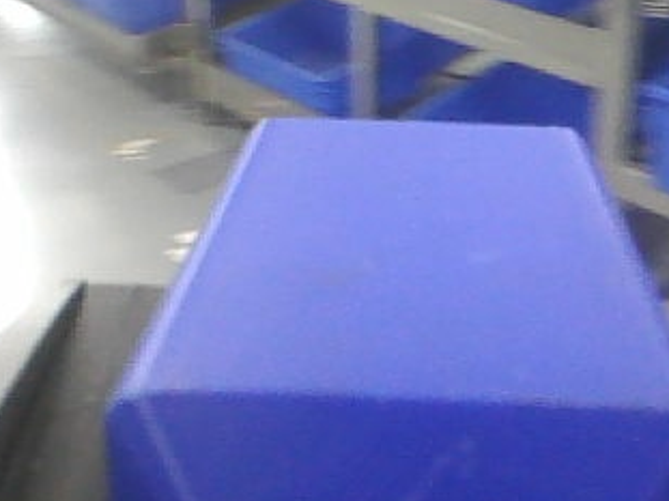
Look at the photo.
### Compute the depth of the spot at (523, 392) in camera coordinates. Measure in centimetres.
It's about 7.6 centimeters away.

### Estimate the camera's range to the spot at (196, 349). Measure in centimetres.
Around 8.2 centimeters.

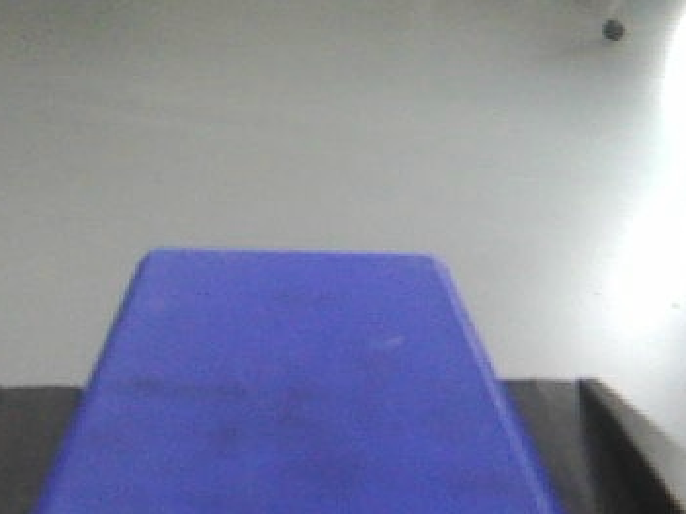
### Compute the depth of the spot at (337, 352) in camera coordinates. Measure in centimetres.
It's about 10.0 centimeters away.

### Estimate the camera's range to the spot at (219, 114). Measure in centimetres.
Around 226.3 centimeters.

